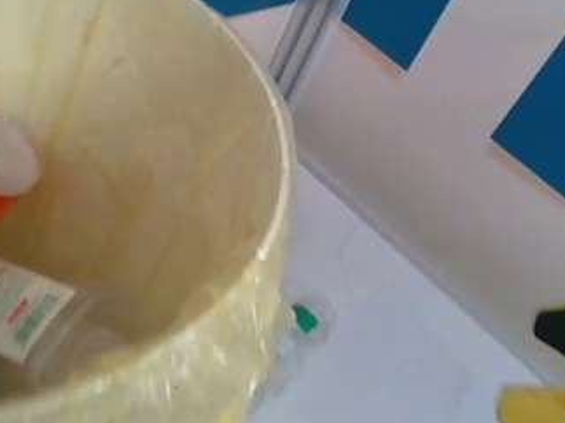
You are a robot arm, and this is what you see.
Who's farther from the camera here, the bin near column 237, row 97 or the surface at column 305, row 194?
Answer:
surface at column 305, row 194
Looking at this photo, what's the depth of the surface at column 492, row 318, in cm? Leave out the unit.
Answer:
75.6
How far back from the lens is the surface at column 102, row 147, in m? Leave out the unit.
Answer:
0.366
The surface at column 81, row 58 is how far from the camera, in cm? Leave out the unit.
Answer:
34.9
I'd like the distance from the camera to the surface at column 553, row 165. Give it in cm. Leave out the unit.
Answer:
65.7
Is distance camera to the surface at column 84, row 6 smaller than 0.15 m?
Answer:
Nope.
